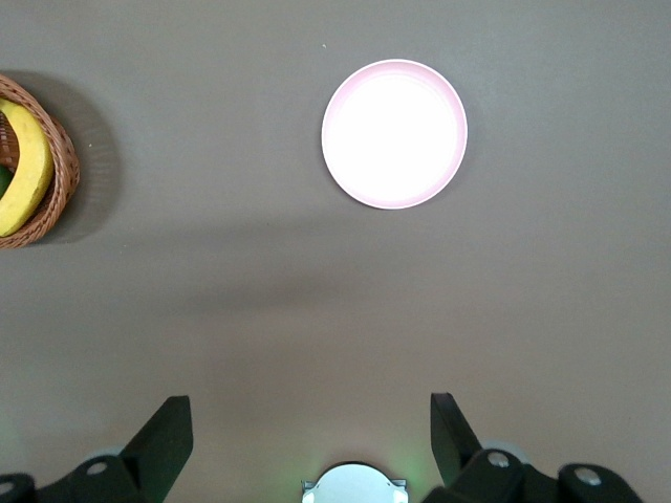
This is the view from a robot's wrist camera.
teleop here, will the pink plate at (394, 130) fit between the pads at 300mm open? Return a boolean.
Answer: true
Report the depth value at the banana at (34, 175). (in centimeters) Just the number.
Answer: 55.6
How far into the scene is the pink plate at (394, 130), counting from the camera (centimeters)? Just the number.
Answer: 56.1
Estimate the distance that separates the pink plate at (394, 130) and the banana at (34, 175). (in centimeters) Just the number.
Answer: 50.3
